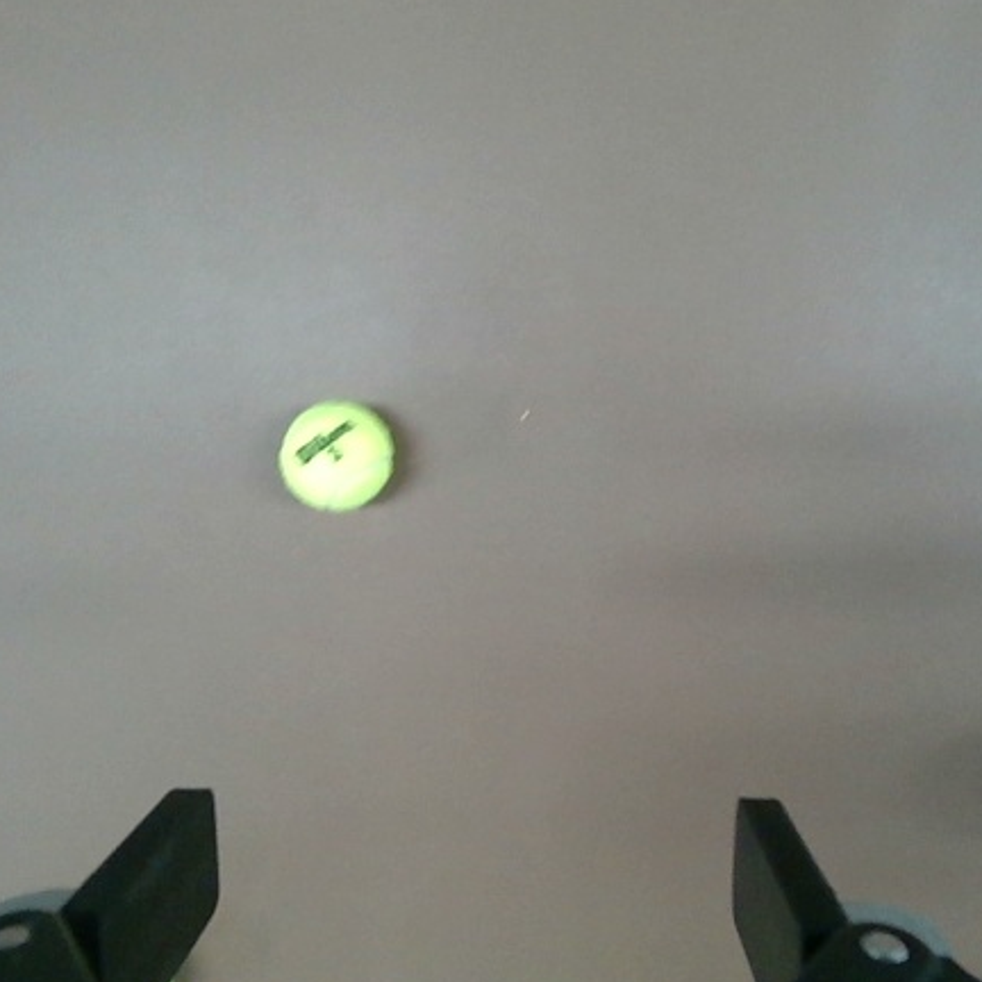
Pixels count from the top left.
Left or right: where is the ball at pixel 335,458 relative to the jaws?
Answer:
left
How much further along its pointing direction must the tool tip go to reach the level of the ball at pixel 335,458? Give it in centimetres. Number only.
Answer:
38.2
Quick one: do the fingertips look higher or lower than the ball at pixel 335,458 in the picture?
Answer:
lower
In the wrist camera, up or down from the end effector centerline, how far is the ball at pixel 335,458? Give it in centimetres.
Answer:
6.4 up
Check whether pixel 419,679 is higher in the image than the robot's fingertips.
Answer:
yes
